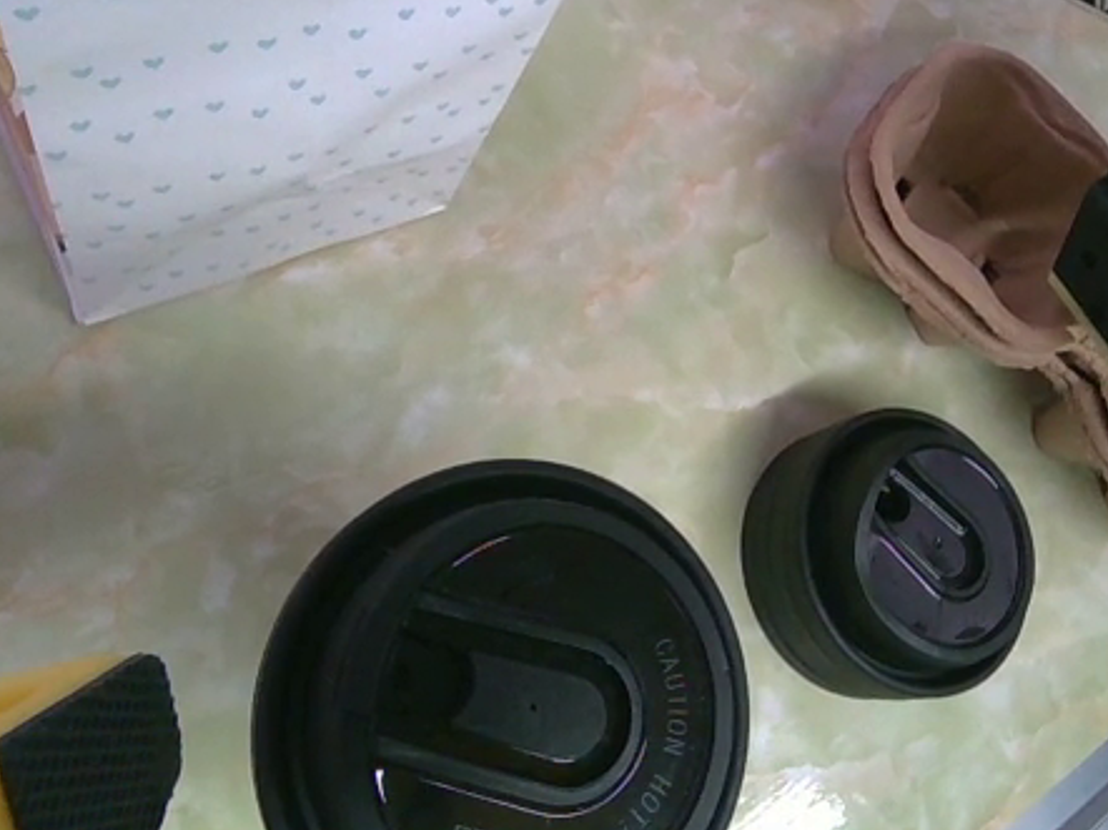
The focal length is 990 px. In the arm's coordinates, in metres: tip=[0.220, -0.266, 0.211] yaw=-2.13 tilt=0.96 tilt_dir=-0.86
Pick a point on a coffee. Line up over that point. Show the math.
Coffee: pixel (505, 705)
Going straight down, the gripper lands at: (471, 681)
Offset right in the picture ≈ 0.006 m
Offset up in the picture ≈ -0.003 m
Picture right, in the arm's axes = (cos(yaw), sin(yaw)) = (cos(-2.13), sin(-2.13)) = (-0.531, -0.848)
Picture up, in the arm's axes = (-sin(yaw), cos(yaw)) = (0.848, -0.531)
Move = offset right × picture right + offset up × picture up = 0.006 × (-0.531, -0.848) + (-0.003) × (0.848, -0.531) = (-0.006, -0.003) m
New position = tip + move = (0.220, -0.266) + (-0.006, -0.003) = (0.214, -0.269) m
Distance to move = √((-0.006)² + (-0.003)²) = 0.007 m
Lined up before moving (within 0.02 m)? 0.007 < 0.02, so yes
